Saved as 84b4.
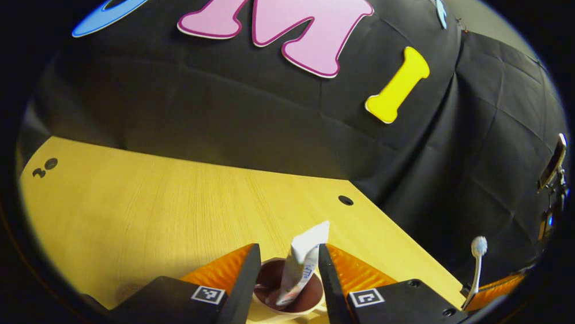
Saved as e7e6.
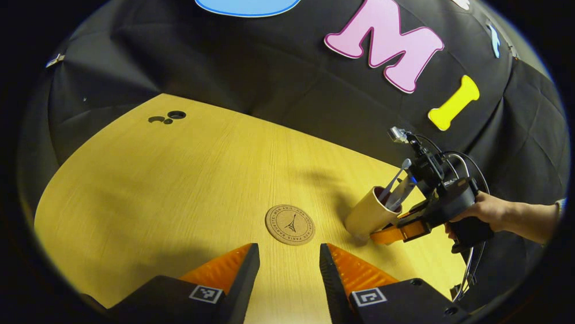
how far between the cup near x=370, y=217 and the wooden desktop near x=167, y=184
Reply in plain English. Best guess: 34.9 centimeters.
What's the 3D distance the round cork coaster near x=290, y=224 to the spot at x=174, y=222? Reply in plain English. Estimated: 17.9 centimeters.
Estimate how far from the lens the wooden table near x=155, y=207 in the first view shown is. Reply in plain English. Depth: 25.5 centimeters.
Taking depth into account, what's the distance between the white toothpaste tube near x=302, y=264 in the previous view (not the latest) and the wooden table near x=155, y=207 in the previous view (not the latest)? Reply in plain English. About 27.9 centimeters.
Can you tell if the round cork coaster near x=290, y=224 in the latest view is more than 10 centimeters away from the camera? Yep
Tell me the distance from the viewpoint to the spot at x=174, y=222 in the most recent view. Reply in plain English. The depth is 20.5 centimeters.
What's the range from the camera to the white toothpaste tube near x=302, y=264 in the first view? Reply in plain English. 11.8 centimeters or so.
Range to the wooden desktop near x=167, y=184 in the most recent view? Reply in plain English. Depth: 25.0 centimeters.
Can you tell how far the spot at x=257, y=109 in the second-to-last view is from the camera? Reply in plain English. Its depth is about 40.6 centimeters.
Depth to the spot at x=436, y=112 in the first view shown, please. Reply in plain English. The spot at x=436, y=112 in the first view shown sits about 61.9 centimeters away.
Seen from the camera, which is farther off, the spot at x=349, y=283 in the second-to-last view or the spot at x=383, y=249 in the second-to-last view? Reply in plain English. It would be the spot at x=383, y=249 in the second-to-last view.
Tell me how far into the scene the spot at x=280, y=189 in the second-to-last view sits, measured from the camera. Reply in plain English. 48.5 centimeters, roughly.
